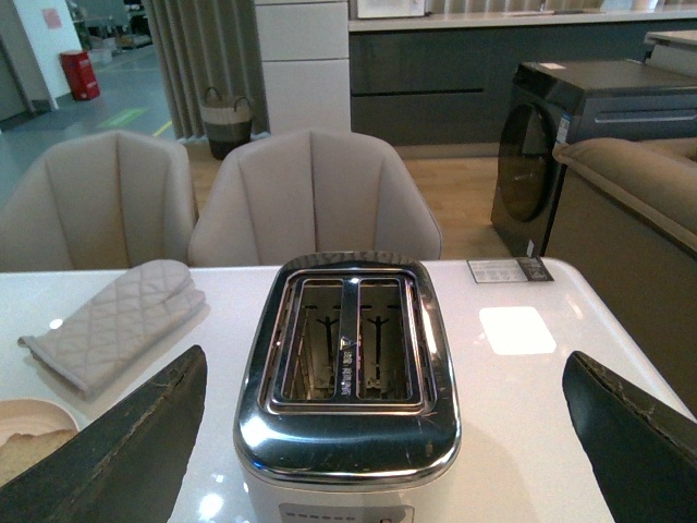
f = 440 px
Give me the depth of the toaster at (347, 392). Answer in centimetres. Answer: 29.7
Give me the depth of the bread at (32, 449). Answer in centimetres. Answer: 42.7
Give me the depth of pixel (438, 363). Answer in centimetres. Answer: 32.0
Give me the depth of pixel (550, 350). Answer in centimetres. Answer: 59.6
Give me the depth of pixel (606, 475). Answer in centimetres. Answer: 8.6
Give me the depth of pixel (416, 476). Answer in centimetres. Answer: 25.2
